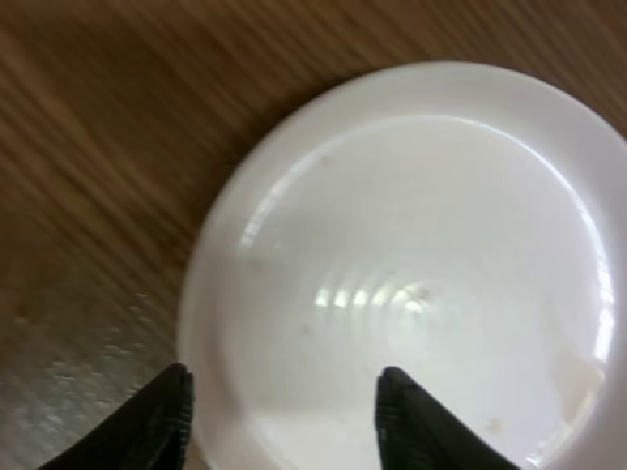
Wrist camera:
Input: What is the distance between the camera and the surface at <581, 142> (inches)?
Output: Estimated at 6.4 in.
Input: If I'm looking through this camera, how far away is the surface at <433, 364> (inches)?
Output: About 7.0 in from the camera.
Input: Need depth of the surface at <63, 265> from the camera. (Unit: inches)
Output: Around 6.0 in.
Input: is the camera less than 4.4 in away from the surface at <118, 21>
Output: No.
